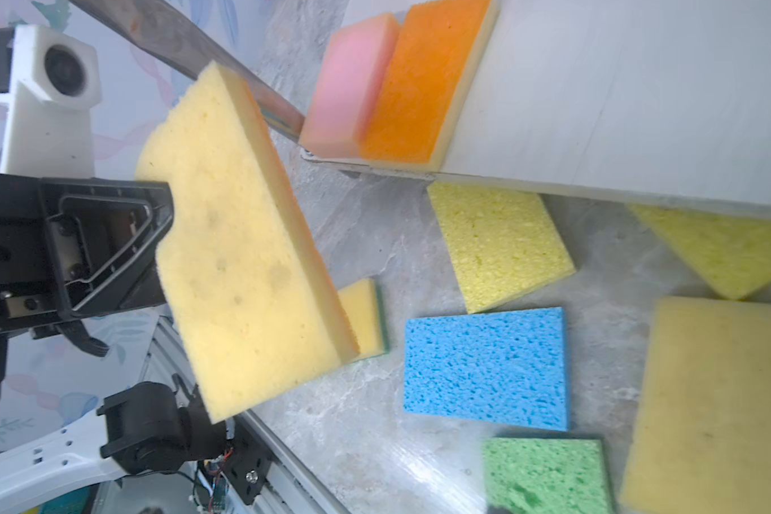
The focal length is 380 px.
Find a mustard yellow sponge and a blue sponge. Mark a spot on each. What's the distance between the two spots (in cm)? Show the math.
Mustard yellow sponge: at (505, 245), depth ~ 29.4 cm
Blue sponge: at (486, 365), depth ~ 28.9 cm
Difference in the image plane ~ 8.8 cm
Depth difference = 29.4 - 28.9 = 0.5 cm
Distance = sqrt(difference in the image plane**2 + depth difference**2) = sqrt(8.8**2 + 0.5**2) = 8.8 cm
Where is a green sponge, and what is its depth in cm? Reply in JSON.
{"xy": [546, 480], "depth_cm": 24.9}
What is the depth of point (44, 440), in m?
0.394
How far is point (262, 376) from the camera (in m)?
0.152
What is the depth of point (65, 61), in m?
0.202
